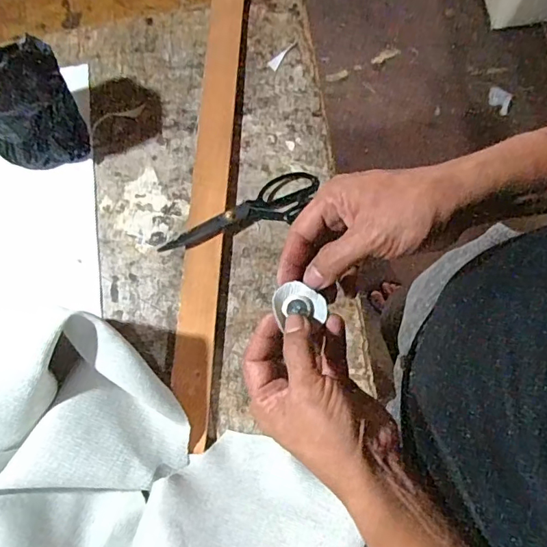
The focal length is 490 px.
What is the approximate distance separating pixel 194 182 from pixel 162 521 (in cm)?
41.9

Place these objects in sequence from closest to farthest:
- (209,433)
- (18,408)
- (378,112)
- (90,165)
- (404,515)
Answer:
(404,515) < (18,408) < (209,433) < (90,165) < (378,112)

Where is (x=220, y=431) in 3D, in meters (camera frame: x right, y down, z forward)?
(-0.063, 0.189, 0.576)

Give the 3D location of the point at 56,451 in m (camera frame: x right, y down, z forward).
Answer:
(-0.227, 0.186, 0.497)

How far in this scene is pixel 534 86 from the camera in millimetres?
1495

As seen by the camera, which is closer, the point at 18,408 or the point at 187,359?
the point at 18,408

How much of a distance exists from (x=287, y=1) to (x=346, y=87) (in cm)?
78.5

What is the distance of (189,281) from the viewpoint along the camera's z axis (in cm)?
61.5

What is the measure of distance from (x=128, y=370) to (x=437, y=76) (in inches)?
55.18

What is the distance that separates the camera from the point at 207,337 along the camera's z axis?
59.7 centimetres

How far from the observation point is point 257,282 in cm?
62.9

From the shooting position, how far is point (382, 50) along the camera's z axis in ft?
5.005

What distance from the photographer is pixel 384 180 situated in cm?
33.6

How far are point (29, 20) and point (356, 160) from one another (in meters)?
1.147

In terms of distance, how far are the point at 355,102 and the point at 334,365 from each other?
1.256m

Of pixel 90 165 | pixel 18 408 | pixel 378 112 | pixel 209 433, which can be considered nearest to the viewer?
pixel 18 408

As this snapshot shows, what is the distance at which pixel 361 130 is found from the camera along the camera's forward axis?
147.6 cm

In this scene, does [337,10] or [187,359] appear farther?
[337,10]

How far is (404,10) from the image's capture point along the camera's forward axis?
1576mm

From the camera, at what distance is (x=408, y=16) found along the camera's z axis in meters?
1.570

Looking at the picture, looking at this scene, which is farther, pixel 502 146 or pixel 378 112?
pixel 378 112

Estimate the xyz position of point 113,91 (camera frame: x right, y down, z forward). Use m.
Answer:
(-0.234, -0.266, 0.720)

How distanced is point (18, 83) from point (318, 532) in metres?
0.603
